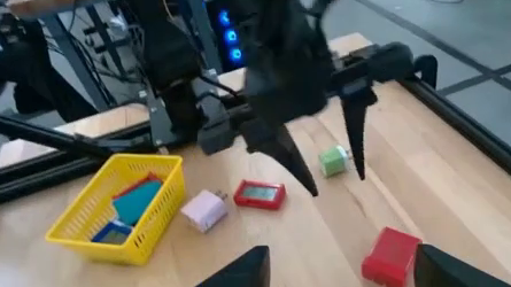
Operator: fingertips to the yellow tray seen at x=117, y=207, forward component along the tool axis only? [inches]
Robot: 13
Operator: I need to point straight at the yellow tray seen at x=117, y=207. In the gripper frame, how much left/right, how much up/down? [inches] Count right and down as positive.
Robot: -10, 5
